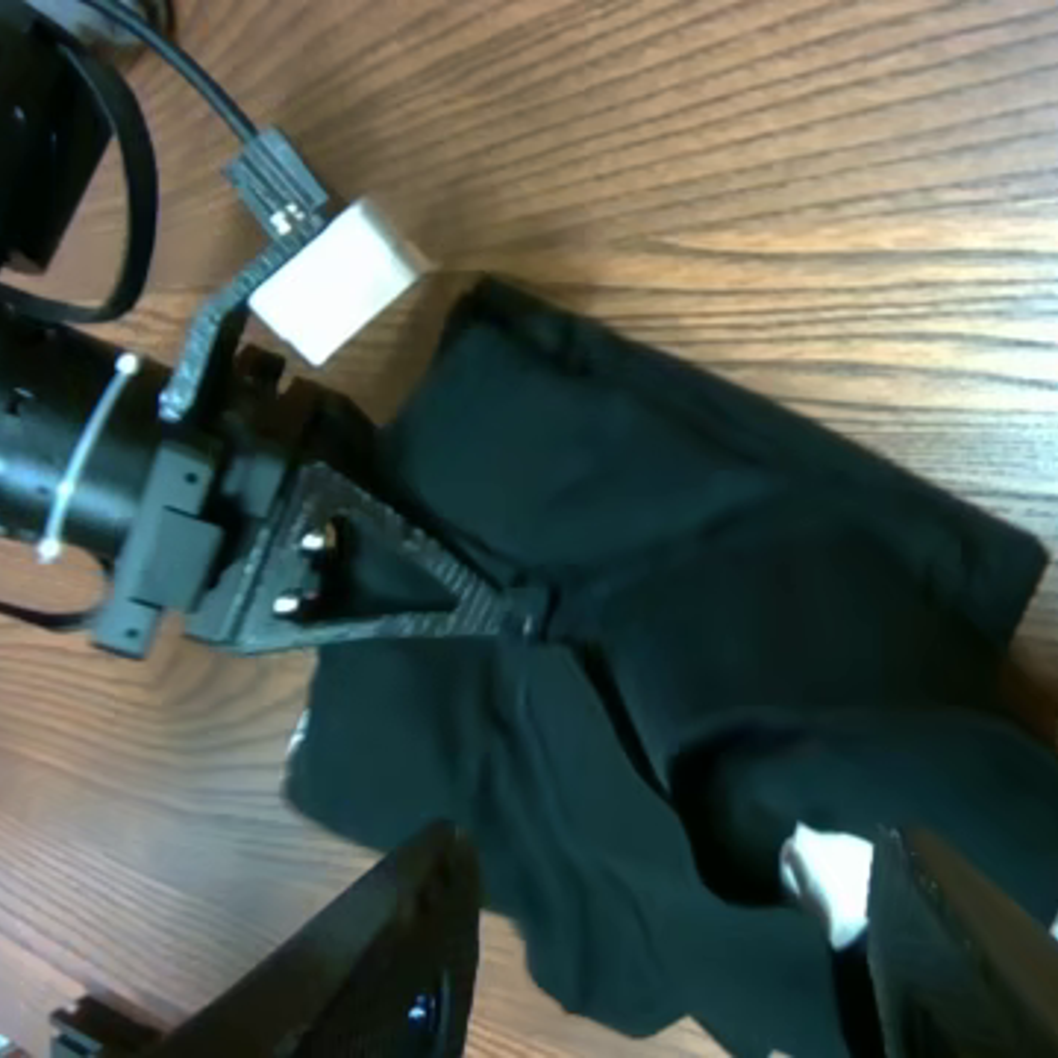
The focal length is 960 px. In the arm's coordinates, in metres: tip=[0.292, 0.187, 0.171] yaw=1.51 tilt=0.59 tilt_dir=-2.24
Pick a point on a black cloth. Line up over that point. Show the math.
Black cloth: at (747, 692)
Spot straight below the gripper: (999, 595)
Error right in the image ≈ -0.063 m
Error up in the image ≈ -0.030 m
Image right, in the arm's axes = (cos(yaw), sin(yaw)) = (cos(1.51), sin(1.51)) = (0.061, 0.998)
Image up, in the arm's axes = (-sin(yaw), cos(yaw)) = (-0.998, 0.061)
Move = error right * image right + error up * image up = -0.063 * (0.061, 0.998) + (-0.030) * (-0.998, 0.061) = (0.026, -0.065) m
Goal = tip + move = (0.292, 0.187) + (0.026, -0.065) = (0.318, 0.122) m
Length of the move = sqrt(0.026^2 + (-0.065)^2) = 0.070 m
Lined up before the move (within 0.02 m)? 0.070 >= 0.02, so no
